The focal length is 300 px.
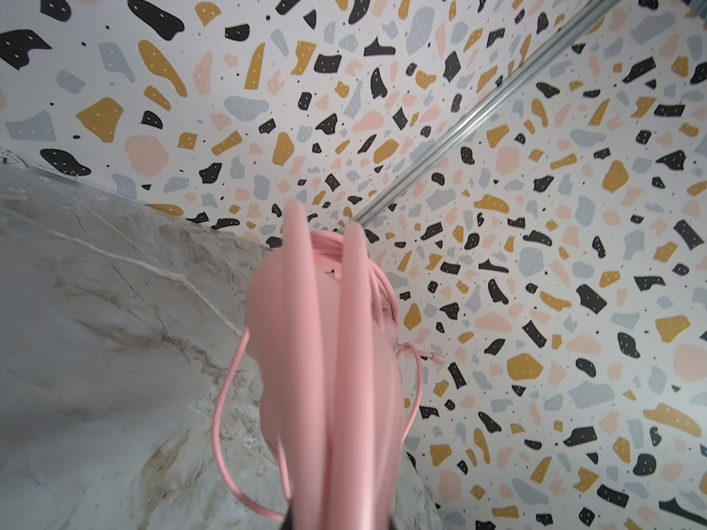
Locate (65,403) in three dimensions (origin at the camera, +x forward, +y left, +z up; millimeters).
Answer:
(224, 231, -103)

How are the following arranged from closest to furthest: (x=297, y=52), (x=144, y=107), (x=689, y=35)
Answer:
(x=144, y=107) → (x=297, y=52) → (x=689, y=35)

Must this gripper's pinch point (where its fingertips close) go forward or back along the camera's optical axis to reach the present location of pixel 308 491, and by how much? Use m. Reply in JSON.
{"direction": "back", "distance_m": 0.034}

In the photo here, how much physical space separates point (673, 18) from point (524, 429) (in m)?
0.828

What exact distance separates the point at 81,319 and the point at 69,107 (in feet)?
0.753

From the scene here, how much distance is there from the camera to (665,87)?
2.094ft

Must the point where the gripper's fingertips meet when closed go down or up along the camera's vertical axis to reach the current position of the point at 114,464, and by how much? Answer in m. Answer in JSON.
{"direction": "down", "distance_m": 0.096}

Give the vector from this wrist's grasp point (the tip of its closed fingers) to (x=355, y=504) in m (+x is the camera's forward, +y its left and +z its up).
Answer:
(-0.037, -0.005, 0.012)

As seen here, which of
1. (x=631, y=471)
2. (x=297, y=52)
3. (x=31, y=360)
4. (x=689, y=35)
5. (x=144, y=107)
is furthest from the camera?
(x=689, y=35)

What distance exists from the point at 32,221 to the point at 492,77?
82.2 cm

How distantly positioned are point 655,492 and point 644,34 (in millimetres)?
832

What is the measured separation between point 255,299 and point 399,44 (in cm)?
54.5

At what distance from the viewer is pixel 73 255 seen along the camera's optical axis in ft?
0.984

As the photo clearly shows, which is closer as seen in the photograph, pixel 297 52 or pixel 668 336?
pixel 297 52

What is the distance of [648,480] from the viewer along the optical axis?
1.791 ft

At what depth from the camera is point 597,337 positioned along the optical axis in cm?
61.4

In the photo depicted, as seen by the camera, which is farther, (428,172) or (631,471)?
(428,172)

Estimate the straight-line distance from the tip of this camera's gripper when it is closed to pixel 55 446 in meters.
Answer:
0.253

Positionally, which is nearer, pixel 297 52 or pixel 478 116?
pixel 297 52

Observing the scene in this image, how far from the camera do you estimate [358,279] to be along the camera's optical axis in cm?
8.3

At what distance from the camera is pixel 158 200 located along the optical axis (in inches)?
18.58

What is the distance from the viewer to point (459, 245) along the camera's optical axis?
73.8 centimetres

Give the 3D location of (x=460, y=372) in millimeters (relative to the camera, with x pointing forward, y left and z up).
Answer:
(688, -246, -233)

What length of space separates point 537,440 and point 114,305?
766 millimetres

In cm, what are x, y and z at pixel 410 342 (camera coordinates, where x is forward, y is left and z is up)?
(74.1, -14.0, -18.3)

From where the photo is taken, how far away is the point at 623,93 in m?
0.661

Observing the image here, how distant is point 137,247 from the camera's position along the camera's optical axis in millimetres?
375
